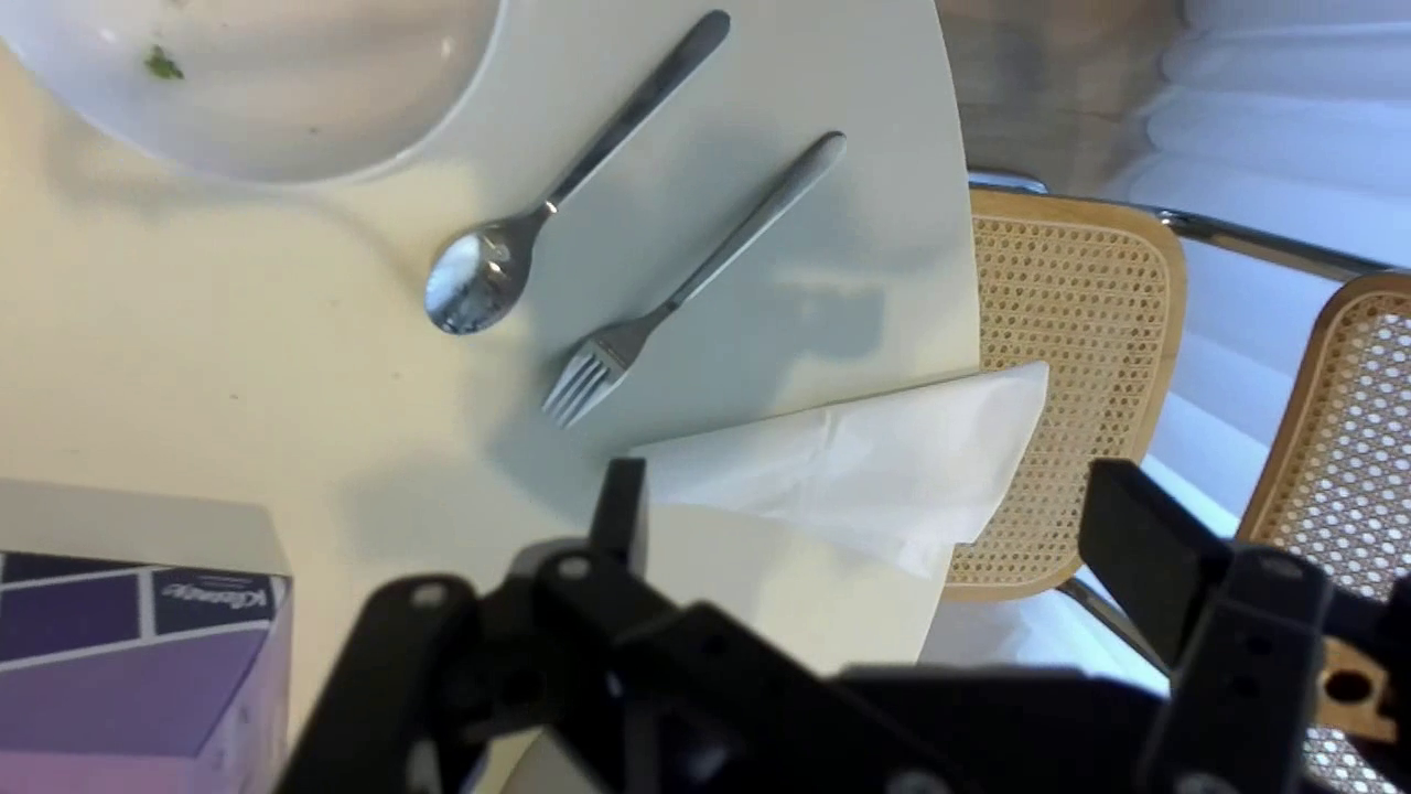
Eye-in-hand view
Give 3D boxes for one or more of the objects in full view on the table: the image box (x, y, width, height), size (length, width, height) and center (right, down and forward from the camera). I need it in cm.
silver spoon: [424, 10, 306, 324], [18.4, 3.6, 2.2], [-5.2, -9.7, 35.9] cm

